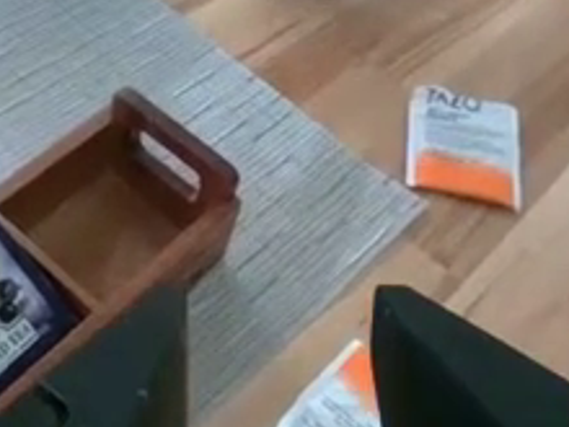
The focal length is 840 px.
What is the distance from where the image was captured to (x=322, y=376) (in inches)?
15.34

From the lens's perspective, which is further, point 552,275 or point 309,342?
point 552,275

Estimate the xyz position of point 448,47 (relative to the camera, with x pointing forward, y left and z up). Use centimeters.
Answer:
(54.2, -10.4, 10.6)

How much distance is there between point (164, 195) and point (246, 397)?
10.0cm

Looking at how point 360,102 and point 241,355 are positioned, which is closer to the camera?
point 241,355

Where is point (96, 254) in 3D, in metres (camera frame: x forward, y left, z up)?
(0.388, 0.088, -0.019)

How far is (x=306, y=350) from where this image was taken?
15.60 inches

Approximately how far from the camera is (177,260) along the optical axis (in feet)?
1.16

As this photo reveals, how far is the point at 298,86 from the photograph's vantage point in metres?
0.49

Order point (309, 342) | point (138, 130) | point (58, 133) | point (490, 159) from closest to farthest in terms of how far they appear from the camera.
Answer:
point (138, 130), point (309, 342), point (58, 133), point (490, 159)

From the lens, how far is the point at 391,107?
0.50 meters

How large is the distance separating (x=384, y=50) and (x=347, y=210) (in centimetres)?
13.1

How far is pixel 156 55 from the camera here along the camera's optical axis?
18.84 inches

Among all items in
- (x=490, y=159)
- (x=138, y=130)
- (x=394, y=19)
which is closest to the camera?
(x=138, y=130)

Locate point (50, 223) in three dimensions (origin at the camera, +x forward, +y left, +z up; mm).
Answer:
(390, 111, -5)

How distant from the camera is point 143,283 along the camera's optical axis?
1.124 feet

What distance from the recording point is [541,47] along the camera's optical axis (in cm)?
56.4

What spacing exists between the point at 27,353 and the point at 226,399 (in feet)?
0.32

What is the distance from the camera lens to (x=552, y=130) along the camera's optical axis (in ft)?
1.71

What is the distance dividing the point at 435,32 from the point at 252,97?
145 mm

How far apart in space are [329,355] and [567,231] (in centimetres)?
16.6

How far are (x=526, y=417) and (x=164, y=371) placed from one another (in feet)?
0.11

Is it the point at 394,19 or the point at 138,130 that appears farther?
the point at 394,19
